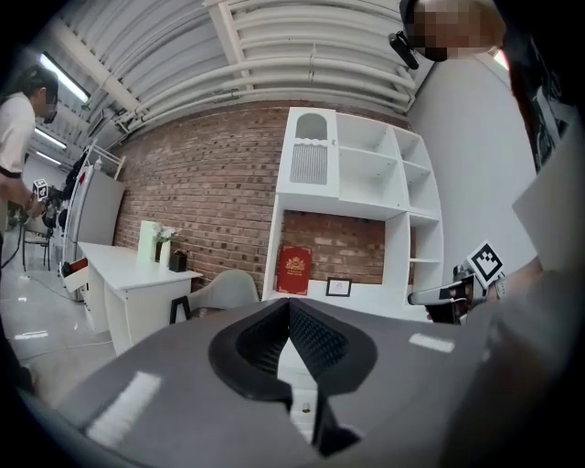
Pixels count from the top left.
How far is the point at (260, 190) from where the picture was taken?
Approximately 100.5 centimeters.
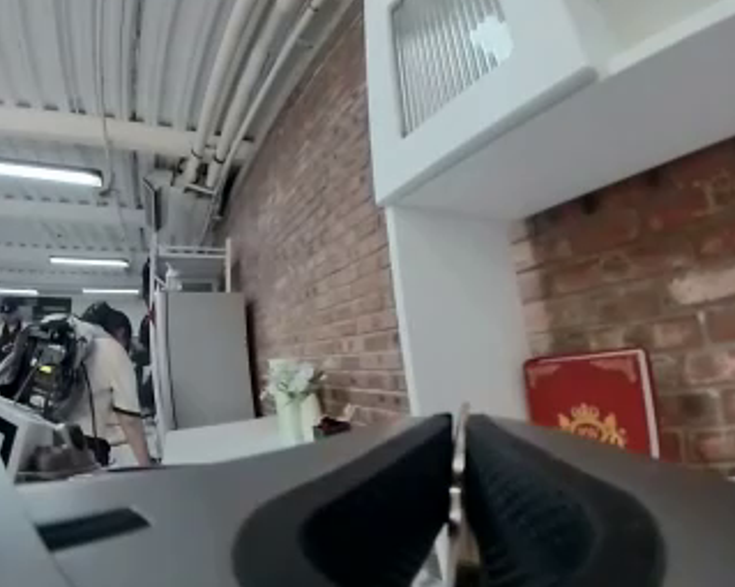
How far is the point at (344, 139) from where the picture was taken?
Approximately 127.1 centimeters.
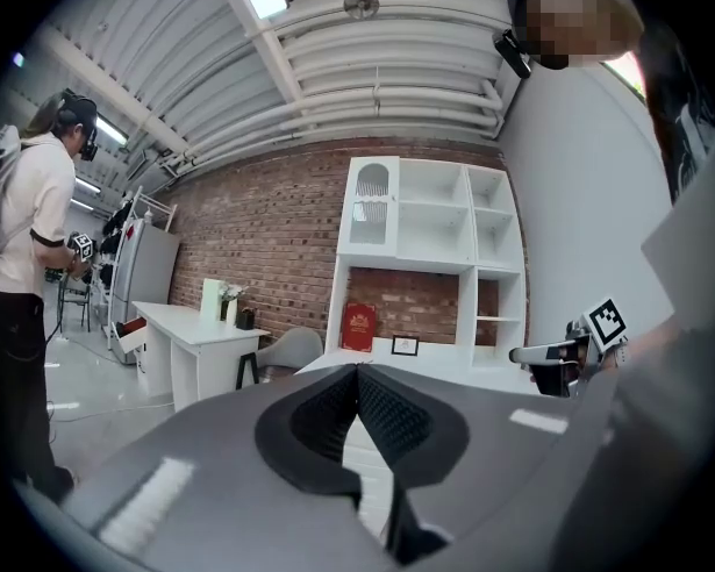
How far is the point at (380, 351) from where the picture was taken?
Approximately 101.3 centimeters.
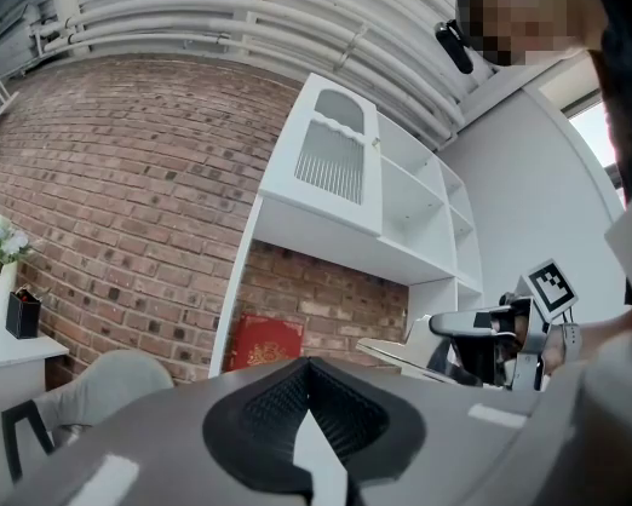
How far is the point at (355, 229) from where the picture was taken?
Approximately 43.0 centimeters.
